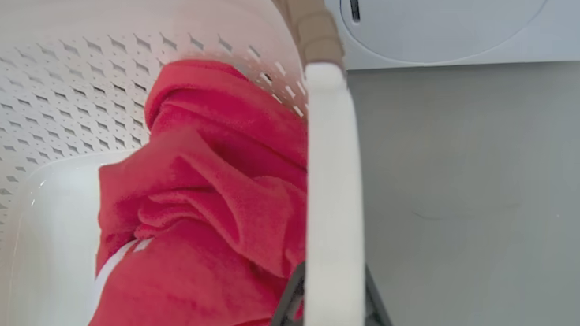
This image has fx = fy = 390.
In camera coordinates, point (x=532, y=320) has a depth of 20 cm.
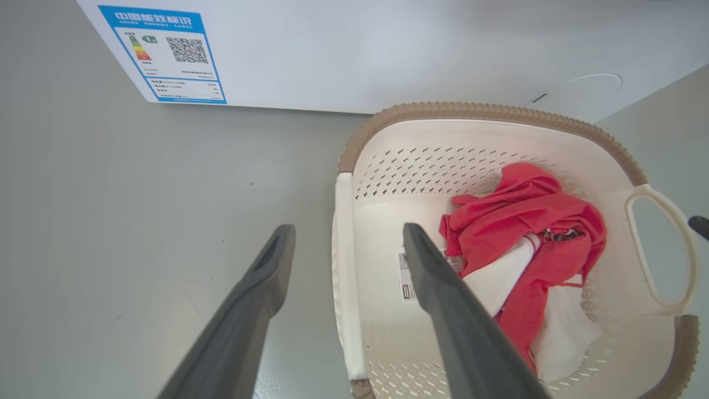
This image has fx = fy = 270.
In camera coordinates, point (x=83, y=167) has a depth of 27 cm.
